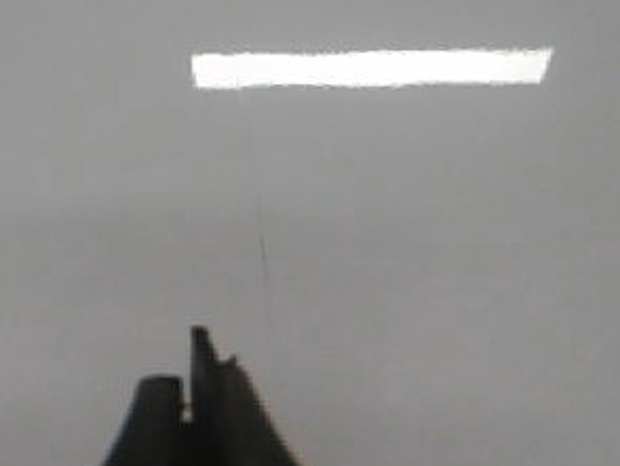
[request] Report the depth value at the point at x=66, y=408.
[reply] about 324 mm
[request] Report the depth value at the point at x=361, y=437.
[reply] about 328 mm
[request] Report the depth value at the point at x=155, y=296.
[reply] about 321 mm
[request] Report the depth value at the point at x=294, y=412.
[reply] about 327 mm
